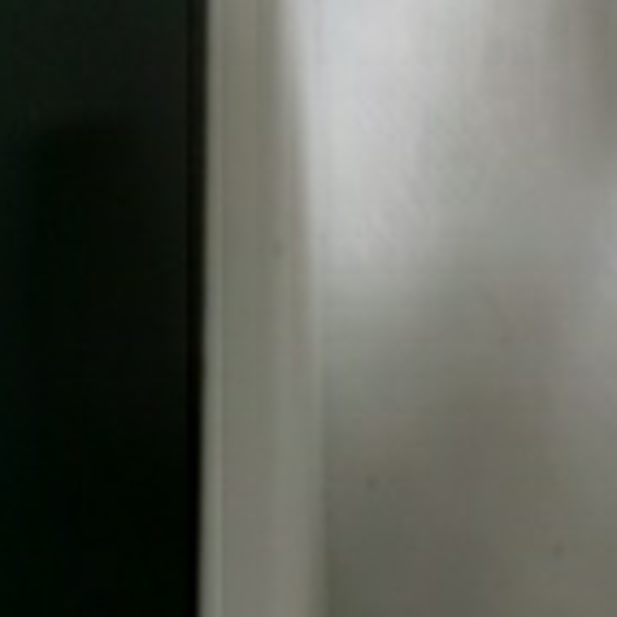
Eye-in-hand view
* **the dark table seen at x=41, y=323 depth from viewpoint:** 11 centimeters.
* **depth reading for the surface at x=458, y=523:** 9 centimeters.
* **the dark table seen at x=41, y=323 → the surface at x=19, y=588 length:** 2 centimeters.
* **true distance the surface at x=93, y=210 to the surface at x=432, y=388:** 6 centimeters.
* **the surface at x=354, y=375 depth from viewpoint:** 10 centimeters.
